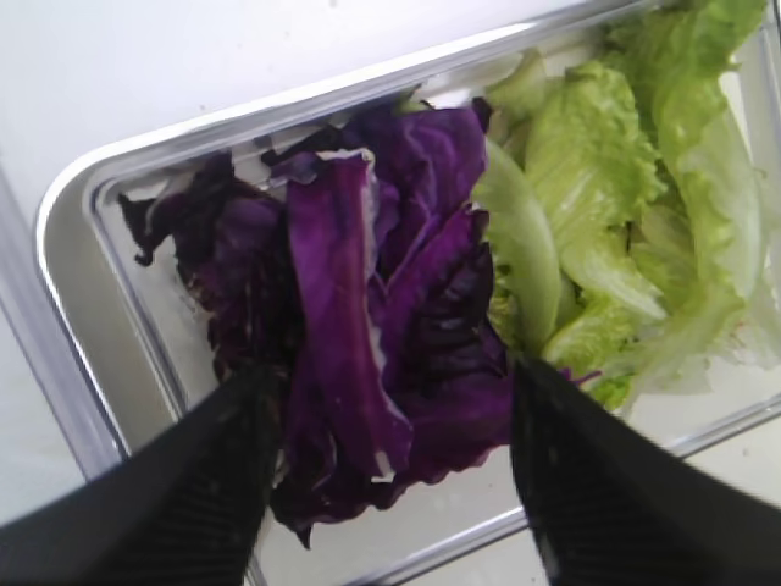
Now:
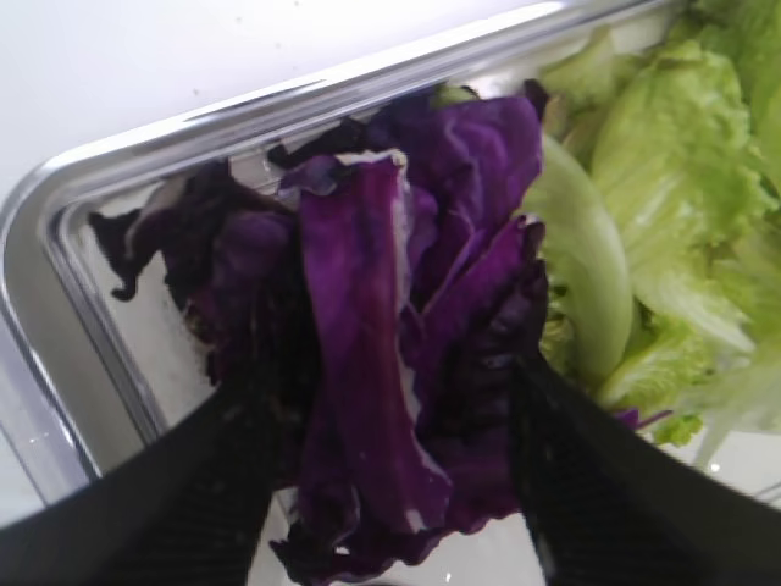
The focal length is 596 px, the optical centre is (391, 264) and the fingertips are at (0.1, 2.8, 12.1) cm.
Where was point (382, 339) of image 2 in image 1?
[352, 298]
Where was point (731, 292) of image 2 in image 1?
[646, 270]
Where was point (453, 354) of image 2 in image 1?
[413, 320]
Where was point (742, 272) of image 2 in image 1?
[654, 254]
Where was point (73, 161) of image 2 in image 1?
[107, 154]
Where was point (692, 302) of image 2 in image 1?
[612, 276]
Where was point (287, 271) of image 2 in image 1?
[276, 249]
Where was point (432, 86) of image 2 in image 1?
[395, 99]
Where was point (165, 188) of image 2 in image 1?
[178, 179]
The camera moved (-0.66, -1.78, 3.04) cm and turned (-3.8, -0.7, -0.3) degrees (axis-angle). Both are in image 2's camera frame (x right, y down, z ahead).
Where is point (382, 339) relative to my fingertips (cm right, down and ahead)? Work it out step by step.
Same point in image 1: (352, 298)
Lens distortion: small
Corrected for the turn = (352, 298) rotated by (3.8, 0.7, 0.3) degrees = (359, 258)
Shift in y = 258 − 339 = -81 px
Pixels from centre = 258 − 264 = -6 px
Depth = (focal length × move down − pixels from centre × move ahead) ÷ shift = (596 × (-1.78) − (-6) × 3.04) ÷ (-81) = (-1060.88 − (-18.24)) ÷ (-81) = -1042.64 ÷ (-81) = 12.9 cm
Right of the camera = (x − centre x) × depth ÷ focal length = (382 − 391) × 12.9 ÷ 596 = -0.2 cm
Down from the camera = (y − centre y) × depth ÷ focal length = (339 − 264) × 12.9 ÷ 596 = 1.6 cm
From the fingertips = (right, down, depth) − fingertips = (-0.2, 1.6, 12.9) − (0.1, 2.8, 12.1) = (-0.3, -1.2, 0.8) cm
Is that point where the fingertips would close? maybe
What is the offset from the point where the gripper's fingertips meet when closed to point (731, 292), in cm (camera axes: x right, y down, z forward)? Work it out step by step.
Same point in image 1: (646, 270)
Lens distortion: small
Corrected for the turn = (646, 270) rotated by (3.8, 0.7, 0.3) degrees = (655, 232)
Shift in x = 655 − 731 = -76 px
Pixels from centre = 655 − 391 = 264 px
Depth = (focal length × move right − pixels from centre × move ahead) ÷ shift = (596 × (-0.66) − 264 × 3.04) ÷ (-76) = (-393.36 − 802.56) ÷ (-76) = -1195.92 ÷ (-76) = 15.7 cm
Right of the camera = (x − centre x) × depth ÷ focal length = (731 − 391) × 15.7 ÷ 596 = 9.0 cm
Down from the camera = (y − centre y) × depth ÷ focal length = (292 − 264) × 15.7 ÷ 596 = 0.7 cm
From the fingertips = (right, down, depth) − fingertips = (9.0, 0.7, 15.7) − (0.1, 2.8, 12.1) = (8.9, -2.1, 3.6) cm
Is that point where the fingertips would close? no
